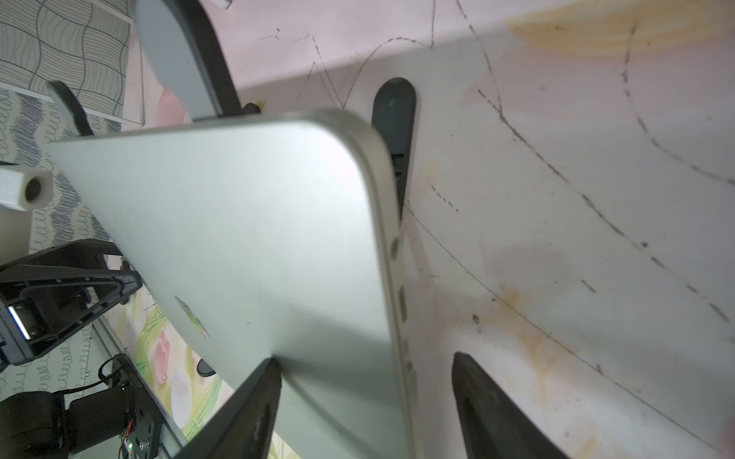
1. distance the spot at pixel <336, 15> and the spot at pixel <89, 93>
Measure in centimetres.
~63.4 cm.
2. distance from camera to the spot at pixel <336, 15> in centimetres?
~20.5 cm.
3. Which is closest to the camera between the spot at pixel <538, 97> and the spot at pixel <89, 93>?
The spot at pixel <538, 97>.
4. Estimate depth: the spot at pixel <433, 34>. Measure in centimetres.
~15.8 cm.
